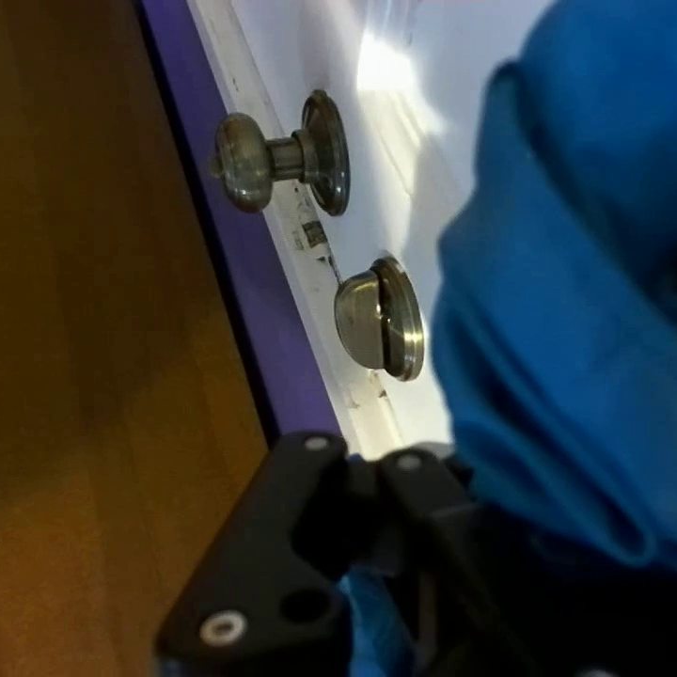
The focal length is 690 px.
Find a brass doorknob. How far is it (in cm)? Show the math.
Pixel: (306, 158)
Edge pixels: (215, 153), (347, 153)
Apparent size = 347 − 215 = 132 px
Actual size ≈ 7.0 cm
Depth = focal length × actual size ÷ apparent size = 690 × 7.0 ÷ 132 = 36.6 cm
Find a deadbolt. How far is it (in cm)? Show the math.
Pixel: (376, 311)
Edge pixels: (364, 272), (394, 377)
Apparent size = √((394 − 364)² + (377 − 272)²) = 109 px
Actual size ≈ 5.6 cm
Depth = focal length × actual size ÷ apparent size = 690 × 5.6 ÷ 109 = 35.4 cm
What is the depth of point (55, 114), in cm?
92.9
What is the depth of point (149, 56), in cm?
103.9
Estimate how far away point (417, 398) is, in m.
0.354
